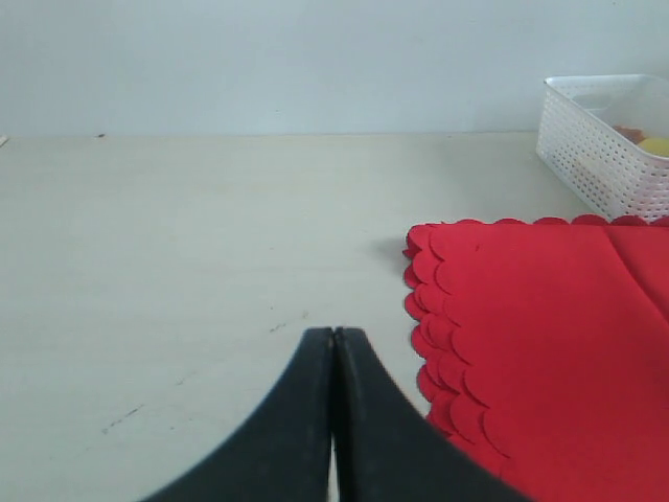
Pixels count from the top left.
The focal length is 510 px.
Input: what is distance of the basket to the camera
Use inches. Roughly is fine. Just the number. Answer "NOT_FOUND" if you can't see it.
Output: 20
Input: Give the depth of pixel column 470, row 213 relative to the camera. Use inches. Roughly is fine. Just the number.
Output: 21
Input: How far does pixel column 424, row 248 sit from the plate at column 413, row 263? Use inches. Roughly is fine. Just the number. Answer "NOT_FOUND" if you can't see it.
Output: NOT_FOUND
